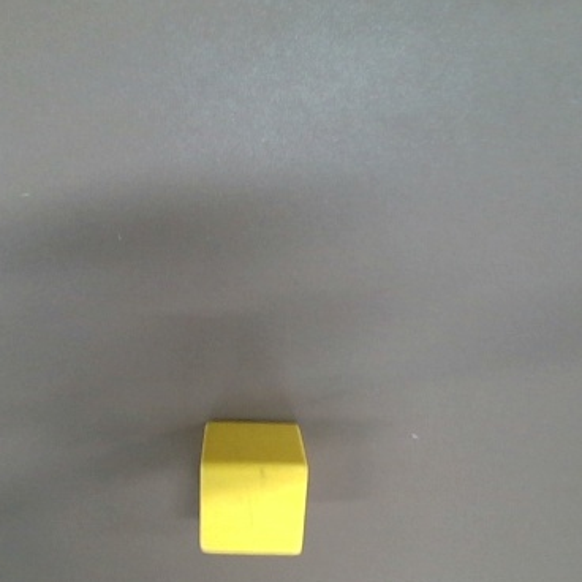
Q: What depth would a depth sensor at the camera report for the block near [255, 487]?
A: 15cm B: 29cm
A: B
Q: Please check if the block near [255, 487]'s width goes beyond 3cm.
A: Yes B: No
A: A
